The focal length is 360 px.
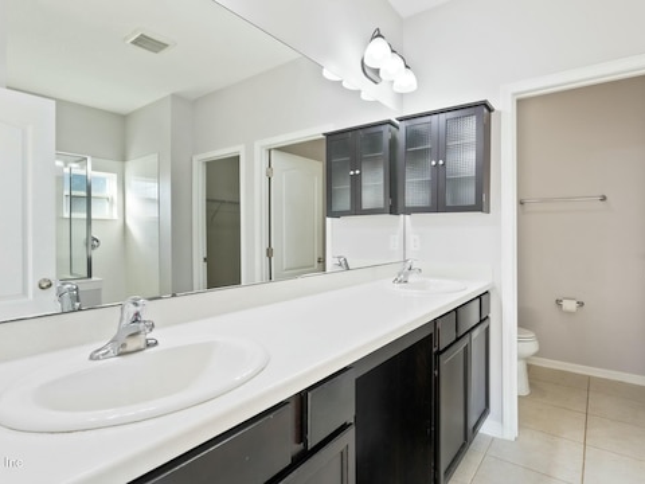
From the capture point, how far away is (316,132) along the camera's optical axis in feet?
6.05

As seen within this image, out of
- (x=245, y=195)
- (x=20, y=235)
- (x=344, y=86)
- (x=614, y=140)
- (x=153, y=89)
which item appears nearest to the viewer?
(x=20, y=235)

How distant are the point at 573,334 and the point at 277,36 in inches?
121

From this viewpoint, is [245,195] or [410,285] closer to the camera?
[245,195]

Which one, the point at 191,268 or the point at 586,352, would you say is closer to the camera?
the point at 191,268

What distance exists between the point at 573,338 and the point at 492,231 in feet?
5.08

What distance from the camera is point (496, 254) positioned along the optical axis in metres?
2.13

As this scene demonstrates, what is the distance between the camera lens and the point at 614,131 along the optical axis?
8.93 ft

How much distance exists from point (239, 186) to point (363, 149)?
100cm

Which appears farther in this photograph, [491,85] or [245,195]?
[491,85]

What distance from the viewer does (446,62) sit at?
2302 millimetres

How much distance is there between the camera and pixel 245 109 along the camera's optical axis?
1433 mm

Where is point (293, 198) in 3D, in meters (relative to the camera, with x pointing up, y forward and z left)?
(0.21, 1.72, 0.13)

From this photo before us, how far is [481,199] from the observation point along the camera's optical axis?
2.02 metres

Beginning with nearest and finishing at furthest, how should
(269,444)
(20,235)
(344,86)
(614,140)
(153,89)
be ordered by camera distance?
1. (269,444)
2. (20,235)
3. (153,89)
4. (344,86)
5. (614,140)

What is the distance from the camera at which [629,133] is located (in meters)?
2.66

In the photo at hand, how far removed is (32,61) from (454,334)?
5.57 feet

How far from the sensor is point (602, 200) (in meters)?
2.77

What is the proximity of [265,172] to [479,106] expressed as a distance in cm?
129

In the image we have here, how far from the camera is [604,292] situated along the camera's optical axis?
110 inches

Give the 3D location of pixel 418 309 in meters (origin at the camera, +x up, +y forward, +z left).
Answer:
(-0.26, 1.38, -0.37)

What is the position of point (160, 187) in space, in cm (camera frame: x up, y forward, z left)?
(17, 117, 52)

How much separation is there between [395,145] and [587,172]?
5.54 ft
